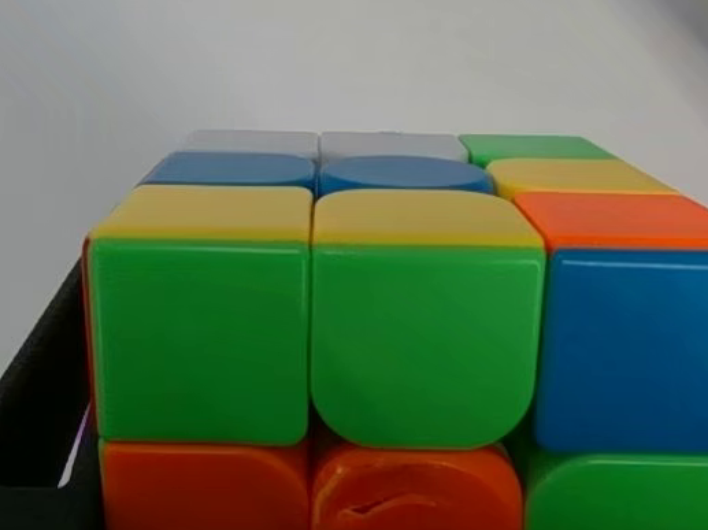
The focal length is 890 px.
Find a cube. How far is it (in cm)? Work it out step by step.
Location: (195, 370)
Opposite edges: (91, 313), (309, 316)
Size in the image = sqrt((309 - 91)^2 + (316 - 313)^2) = 218 px
Real size: about 1.9 cm
Distance from the camera = focal length * real size / size in the image = 890 * 1.9 / 218 = 7.8 cm
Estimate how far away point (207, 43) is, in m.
0.325
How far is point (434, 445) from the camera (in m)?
0.082
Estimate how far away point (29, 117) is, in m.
0.322
